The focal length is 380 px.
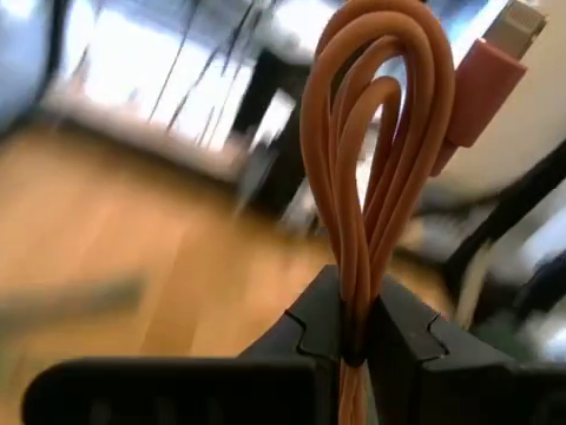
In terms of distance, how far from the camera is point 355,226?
0.264 ft

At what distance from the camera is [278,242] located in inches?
23.74

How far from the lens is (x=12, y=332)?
0.36 m

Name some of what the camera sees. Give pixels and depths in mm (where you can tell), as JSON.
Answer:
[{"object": "coil", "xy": [351, 309], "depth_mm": 86}, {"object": "coiled salmon-orange USB cable", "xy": [380, 141]}]

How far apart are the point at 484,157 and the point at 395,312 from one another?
0.61m

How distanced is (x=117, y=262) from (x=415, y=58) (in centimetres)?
45.0

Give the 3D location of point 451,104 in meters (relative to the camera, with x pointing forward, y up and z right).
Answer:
(0.074, 0.022, 0.034)

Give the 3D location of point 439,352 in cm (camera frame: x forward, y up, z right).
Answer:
(5.9, -2.2, 2.5)

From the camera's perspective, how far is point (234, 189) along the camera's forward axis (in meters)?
0.64

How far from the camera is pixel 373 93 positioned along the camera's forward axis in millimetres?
74

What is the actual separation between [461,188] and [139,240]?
1.656ft

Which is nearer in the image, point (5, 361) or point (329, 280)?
point (329, 280)

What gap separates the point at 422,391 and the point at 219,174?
610mm

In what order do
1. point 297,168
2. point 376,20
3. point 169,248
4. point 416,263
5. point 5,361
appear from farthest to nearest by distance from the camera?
point 416,263
point 297,168
point 169,248
point 5,361
point 376,20

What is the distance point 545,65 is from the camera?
50.4 centimetres

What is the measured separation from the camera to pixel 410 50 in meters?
0.07

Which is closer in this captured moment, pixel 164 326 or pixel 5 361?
pixel 5 361

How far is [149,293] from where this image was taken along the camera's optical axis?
0.44 m
